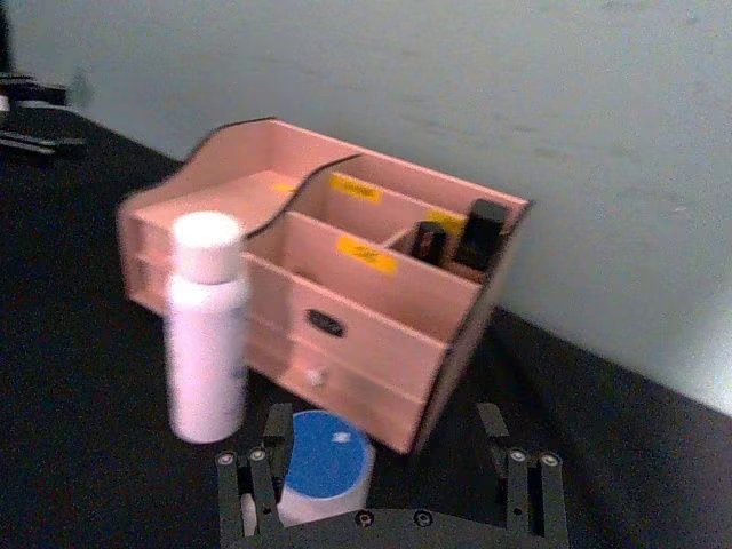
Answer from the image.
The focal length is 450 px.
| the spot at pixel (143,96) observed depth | 0.692 metres. |
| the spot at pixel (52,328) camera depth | 0.347 metres. |
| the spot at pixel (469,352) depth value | 0.360 metres. |
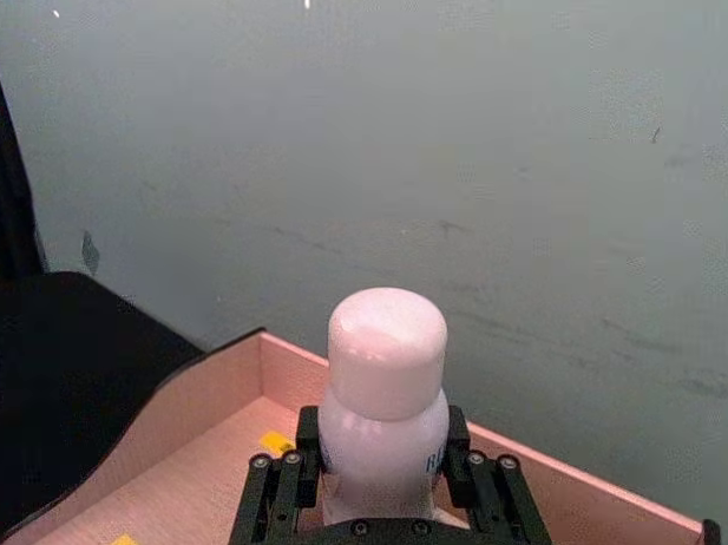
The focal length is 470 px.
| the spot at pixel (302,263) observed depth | 0.412 metres. |
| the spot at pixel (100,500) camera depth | 0.256 metres. |
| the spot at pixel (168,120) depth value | 0.481 metres. |
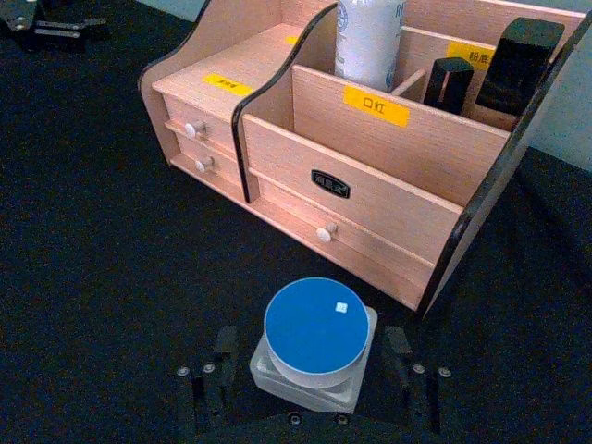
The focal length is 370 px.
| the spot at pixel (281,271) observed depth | 0.275 metres. |
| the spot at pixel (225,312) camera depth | 0.253 metres. |
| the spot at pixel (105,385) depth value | 0.224 metres. |
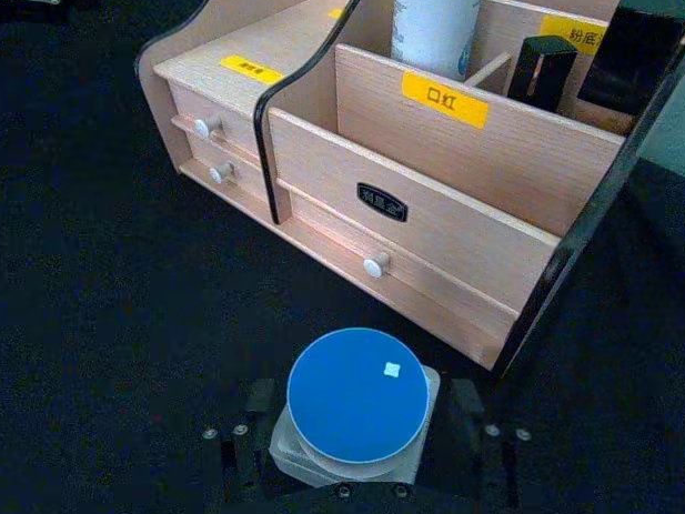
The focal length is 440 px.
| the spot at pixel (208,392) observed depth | 0.226 metres. |
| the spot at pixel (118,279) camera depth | 0.275 metres. |
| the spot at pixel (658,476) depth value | 0.191 metres. |
